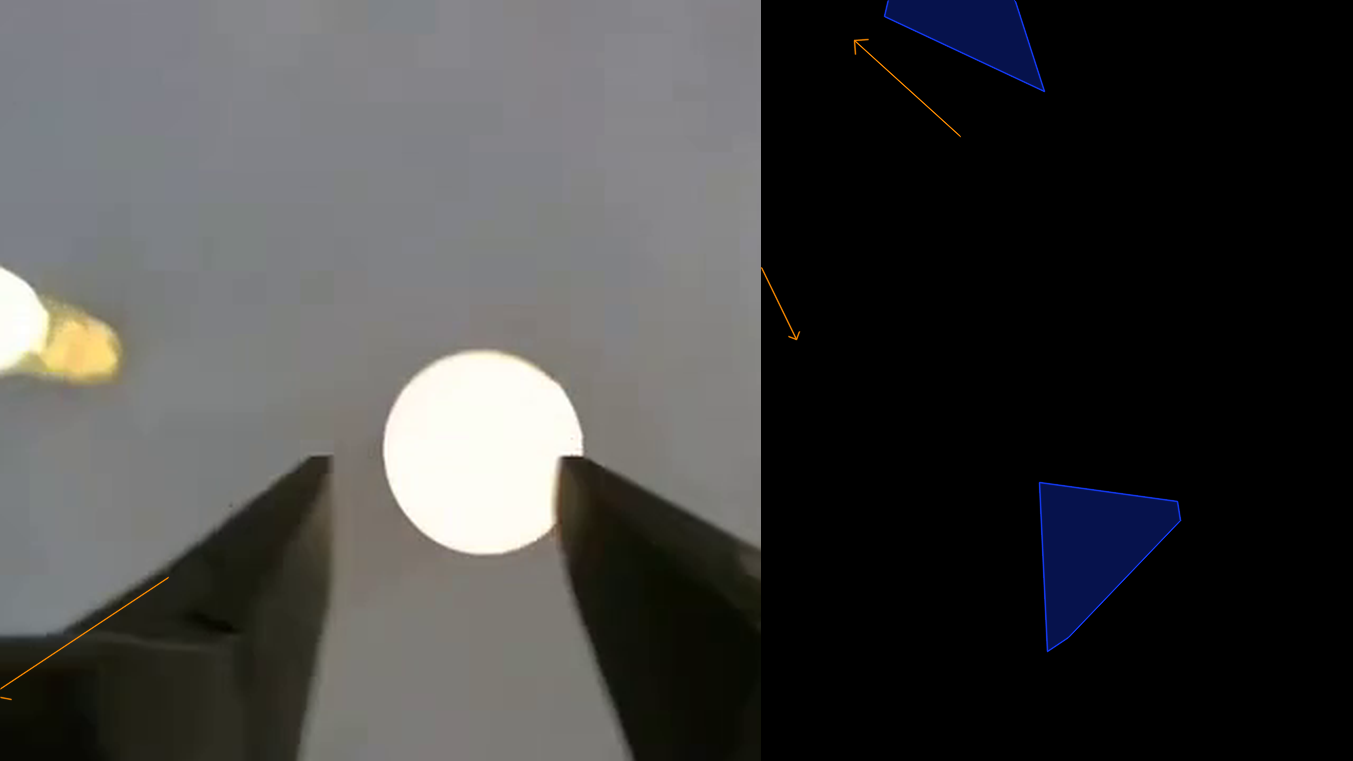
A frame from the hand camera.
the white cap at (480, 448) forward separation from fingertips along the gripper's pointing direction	3.7 cm.
